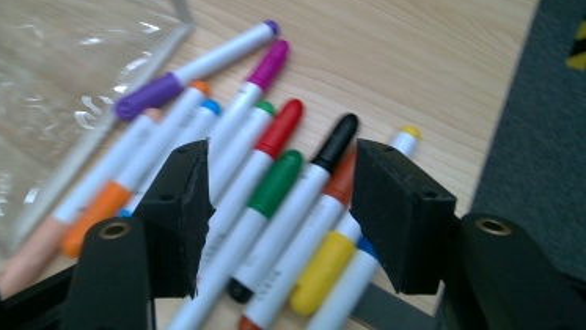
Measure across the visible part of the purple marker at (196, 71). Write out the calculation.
Actual size ≈ 13.0 cm
Opposite edges: (118, 114), (277, 27)
Size in the image = √((277 - 118)² + (114 - 27)²) = 181 px
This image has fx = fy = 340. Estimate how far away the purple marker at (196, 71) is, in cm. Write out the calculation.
Depth = focal length × actual size / size in the image = 340 × 13.0 / 181 = 24.4 cm
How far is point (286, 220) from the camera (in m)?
0.196
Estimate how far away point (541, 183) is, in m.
0.904
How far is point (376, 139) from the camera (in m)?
0.232
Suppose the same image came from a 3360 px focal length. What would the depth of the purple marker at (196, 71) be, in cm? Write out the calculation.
Depth = focal length × actual size / size in the image = 3360 × 13.0 / 181 = 241.3 cm
